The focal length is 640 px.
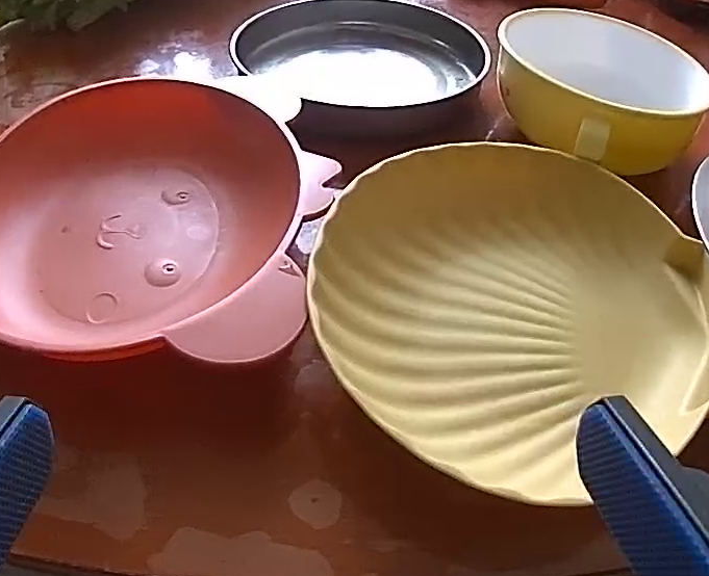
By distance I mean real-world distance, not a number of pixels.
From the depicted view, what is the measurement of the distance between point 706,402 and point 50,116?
0.909 feet

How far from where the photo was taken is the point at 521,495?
0.15 m

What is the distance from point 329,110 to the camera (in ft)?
0.91

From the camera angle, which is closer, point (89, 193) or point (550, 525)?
point (550, 525)

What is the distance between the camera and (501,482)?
16.4cm

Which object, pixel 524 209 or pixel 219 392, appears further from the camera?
pixel 524 209

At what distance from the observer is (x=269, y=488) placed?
0.573ft

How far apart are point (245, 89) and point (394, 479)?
18.8 cm

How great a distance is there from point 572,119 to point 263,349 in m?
0.17

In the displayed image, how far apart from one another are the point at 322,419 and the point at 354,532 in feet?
0.12

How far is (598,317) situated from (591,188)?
57mm

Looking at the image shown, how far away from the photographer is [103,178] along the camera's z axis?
0.26 meters

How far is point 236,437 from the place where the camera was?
18.5 cm

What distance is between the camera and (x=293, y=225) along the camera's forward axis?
8.21 inches

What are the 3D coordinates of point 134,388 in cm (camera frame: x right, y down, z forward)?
(-6.9, 3.3, 19.3)

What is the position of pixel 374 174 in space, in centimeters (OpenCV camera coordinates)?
(0.7, -4.1, 22.9)

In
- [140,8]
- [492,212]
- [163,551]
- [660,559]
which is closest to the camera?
[660,559]

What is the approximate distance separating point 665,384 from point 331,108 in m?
0.18

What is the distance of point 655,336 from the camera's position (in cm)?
20.9

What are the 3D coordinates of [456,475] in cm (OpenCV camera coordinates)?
(2.5, 4.6, 14.9)

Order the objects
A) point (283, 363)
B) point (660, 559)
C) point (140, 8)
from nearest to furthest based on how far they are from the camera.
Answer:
point (660, 559)
point (283, 363)
point (140, 8)

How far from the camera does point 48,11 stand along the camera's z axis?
1.176ft

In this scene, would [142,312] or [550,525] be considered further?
[142,312]
